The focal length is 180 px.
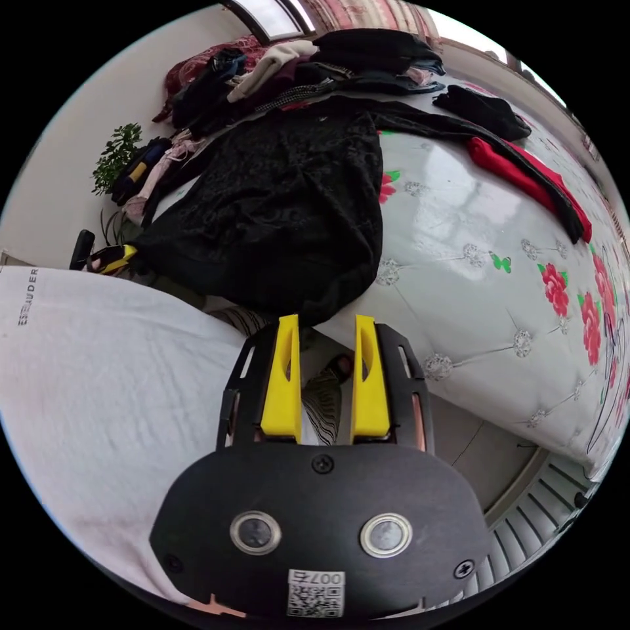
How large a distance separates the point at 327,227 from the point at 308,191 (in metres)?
0.08

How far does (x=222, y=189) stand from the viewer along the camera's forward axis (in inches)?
11.86

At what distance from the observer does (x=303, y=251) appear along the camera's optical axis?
222 millimetres

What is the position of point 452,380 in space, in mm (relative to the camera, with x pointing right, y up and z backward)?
(152, -65, -161)

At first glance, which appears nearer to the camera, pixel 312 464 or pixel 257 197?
pixel 312 464

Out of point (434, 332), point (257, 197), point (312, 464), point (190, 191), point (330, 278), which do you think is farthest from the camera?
point (190, 191)

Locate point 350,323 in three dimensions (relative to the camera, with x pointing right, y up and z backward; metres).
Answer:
(0.042, -0.003, -0.209)

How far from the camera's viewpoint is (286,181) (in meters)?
0.25

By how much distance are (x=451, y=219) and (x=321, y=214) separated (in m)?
0.17

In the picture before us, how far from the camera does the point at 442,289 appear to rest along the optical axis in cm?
16.8

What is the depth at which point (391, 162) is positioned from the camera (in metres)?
0.21

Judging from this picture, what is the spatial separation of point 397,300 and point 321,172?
0.23m

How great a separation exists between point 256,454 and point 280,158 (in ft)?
1.43

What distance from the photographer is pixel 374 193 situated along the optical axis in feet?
0.65

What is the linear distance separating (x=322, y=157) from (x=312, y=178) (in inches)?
2.73

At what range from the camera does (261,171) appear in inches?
11.13

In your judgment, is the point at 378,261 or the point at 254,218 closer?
the point at 378,261

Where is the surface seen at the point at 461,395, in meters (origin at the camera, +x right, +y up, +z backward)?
(0.168, -0.084, -0.159)

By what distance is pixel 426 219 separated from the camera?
7.30 inches

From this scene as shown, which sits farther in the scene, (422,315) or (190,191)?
(190,191)

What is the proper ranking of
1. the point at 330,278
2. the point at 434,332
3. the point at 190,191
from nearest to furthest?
1. the point at 434,332
2. the point at 330,278
3. the point at 190,191

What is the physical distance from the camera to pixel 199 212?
30.1 centimetres

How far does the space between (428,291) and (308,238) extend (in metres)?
0.15
